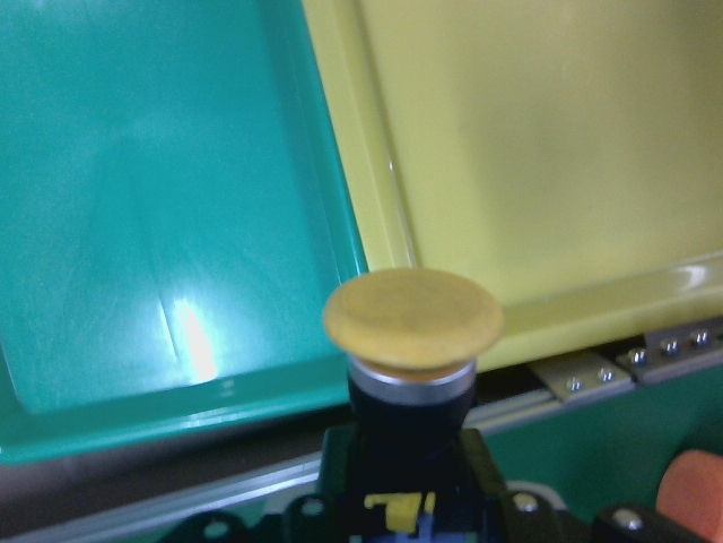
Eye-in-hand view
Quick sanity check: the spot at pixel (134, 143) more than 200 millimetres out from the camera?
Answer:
yes
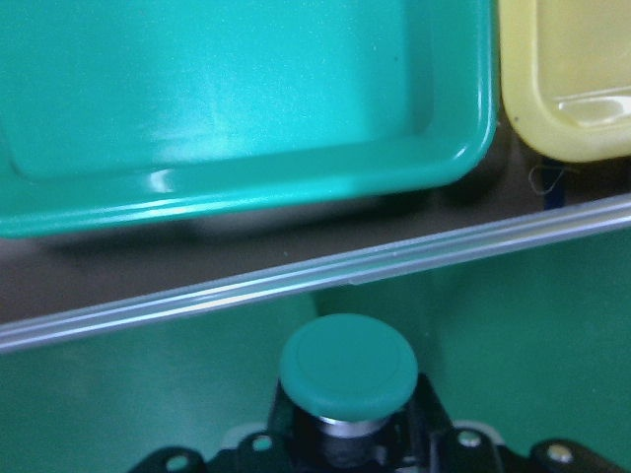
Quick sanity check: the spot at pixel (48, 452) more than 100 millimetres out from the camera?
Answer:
yes
